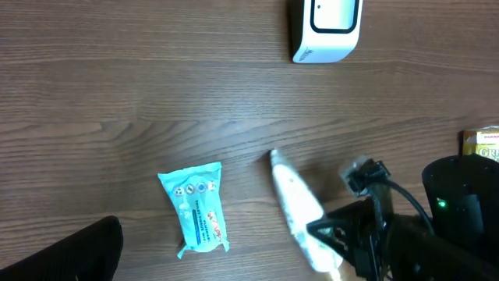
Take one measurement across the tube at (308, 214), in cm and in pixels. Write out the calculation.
Actual span ≈ 5.8 cm
Edges: (287, 223), (323, 209)
Span in the image = √((323 − 287)² + (223 − 209)²) = 39 px
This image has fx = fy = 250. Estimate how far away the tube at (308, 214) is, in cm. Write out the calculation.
Depth = focal length × actual span / span in the image = 250 × 5.8 / 39 = 37.2 cm
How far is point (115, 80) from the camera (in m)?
0.353
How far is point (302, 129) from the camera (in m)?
0.410
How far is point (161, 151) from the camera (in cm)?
36.3
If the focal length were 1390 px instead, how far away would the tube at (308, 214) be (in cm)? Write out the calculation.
Depth = focal length × actual span / span in the image = 1390 × 5.8 / 39 = 206.7 cm
